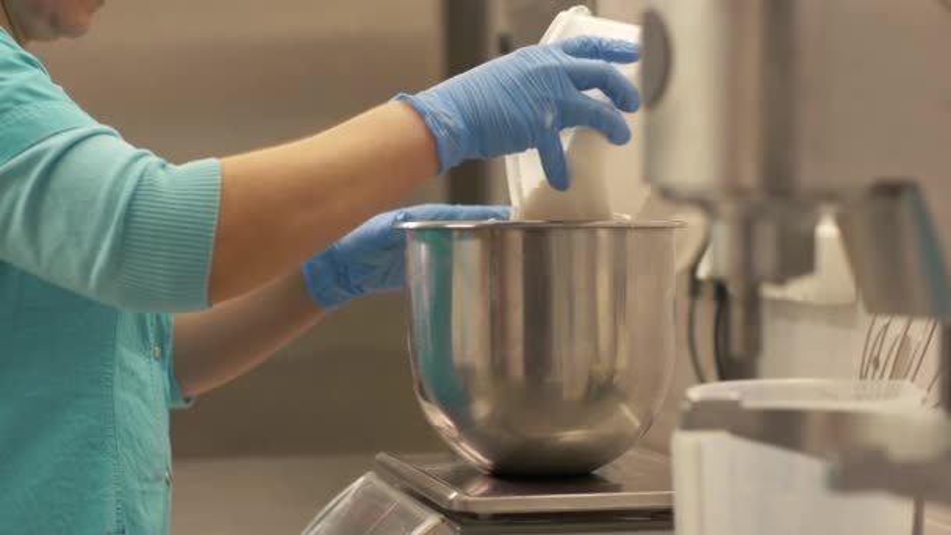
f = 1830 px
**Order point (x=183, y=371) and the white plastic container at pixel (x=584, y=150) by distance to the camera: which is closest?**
the white plastic container at pixel (x=584, y=150)

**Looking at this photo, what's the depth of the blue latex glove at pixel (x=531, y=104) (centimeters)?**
approximately 154 cm

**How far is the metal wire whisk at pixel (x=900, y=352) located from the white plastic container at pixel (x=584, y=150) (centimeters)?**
approximately 31 cm

